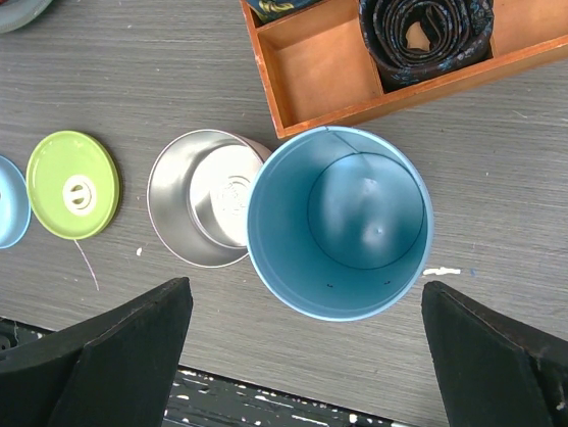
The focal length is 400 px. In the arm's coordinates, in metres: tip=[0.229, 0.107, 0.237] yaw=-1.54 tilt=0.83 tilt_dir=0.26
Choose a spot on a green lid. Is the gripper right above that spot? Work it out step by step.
Green lid: at (72, 178)
Where the gripper would land: (366, 241)
Gap right in the image ≈ -0.311 m
Gap up in the image ≈ 0.063 m
Image right, in the arm's axes = (cos(yaw), sin(yaw)) = (cos(-1.54), sin(-1.54)) = (0.031, -1.000)
Image up, in the arm's axes = (-sin(yaw), cos(yaw)) = (1.000, 0.031)
Move = gap right * image right + gap up * image up = -0.311 * (0.031, -1.000) + 0.063 * (1.000, 0.031) = (0.053, 0.313) m
Target = tip + move = (0.229, 0.107) + (0.053, 0.313) = (0.282, 0.420) m
Length of the move = sqrt(0.053^2 + 0.313^2) = 0.317 m
Lined up (within 0.02 m)? 0.317 >= 0.02, so no
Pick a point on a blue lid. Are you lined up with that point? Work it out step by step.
Blue lid: at (8, 198)
Where the gripper would land: (366, 241)
Gap right in the image ≈ -0.389 m
Gap up in the image ≈ 0.041 m
Image right, in the arm's axes = (cos(yaw), sin(yaw)) = (cos(-1.54), sin(-1.54)) = (0.031, -1.000)
Image up, in the arm's axes = (-sin(yaw), cos(yaw)) = (1.000, 0.031)
Move = gap right * image right + gap up * image up = -0.389 * (0.031, -1.000) + 0.041 * (1.000, 0.031) = (0.029, 0.390) m
Target = tip + move = (0.229, 0.107) + (0.029, 0.390) = (0.258, 0.497) m
Length of the move = sqrt(0.029^2 + 0.390^2) = 0.391 m
Lined up (within 0.02 m)? 0.391 >= 0.02, so no
